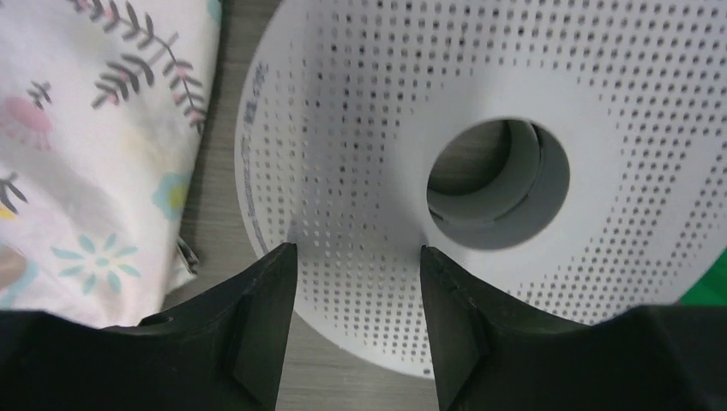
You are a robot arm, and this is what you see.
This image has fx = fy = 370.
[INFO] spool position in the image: 360,171
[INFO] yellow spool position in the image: Can't see any yellow spool
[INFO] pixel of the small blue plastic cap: Not in the image
